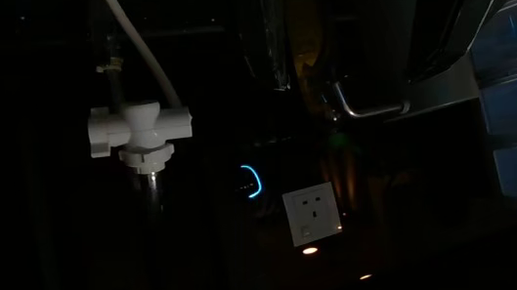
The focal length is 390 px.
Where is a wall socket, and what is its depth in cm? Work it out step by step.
Position in the image: (311, 205)
Opposite edges: (306, 188), (318, 238)
Size in pixels = sqrt((318 - 306)^2 + (238 - 188)^2) = 51 px
True size: about 7.9 cm
Distance from the camera = focal length * true size / size in pixels = 390 * 7.9 / 51 = 60.4 cm
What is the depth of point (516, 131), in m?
0.56
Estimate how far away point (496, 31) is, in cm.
58.2
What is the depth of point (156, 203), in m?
0.35
